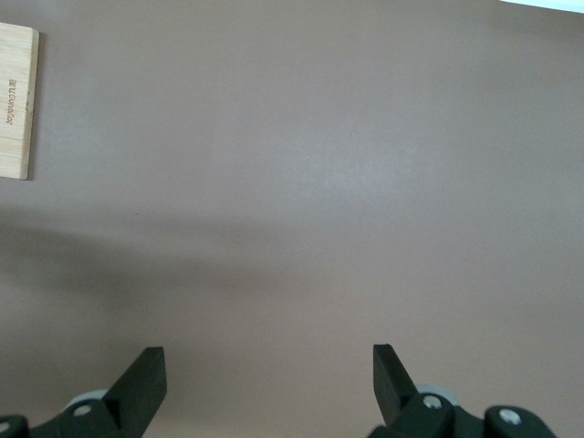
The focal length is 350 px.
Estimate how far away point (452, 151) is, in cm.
59.2
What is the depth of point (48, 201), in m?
0.588
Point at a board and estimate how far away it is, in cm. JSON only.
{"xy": [19, 41], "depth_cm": 54.7}
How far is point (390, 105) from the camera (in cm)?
58.4
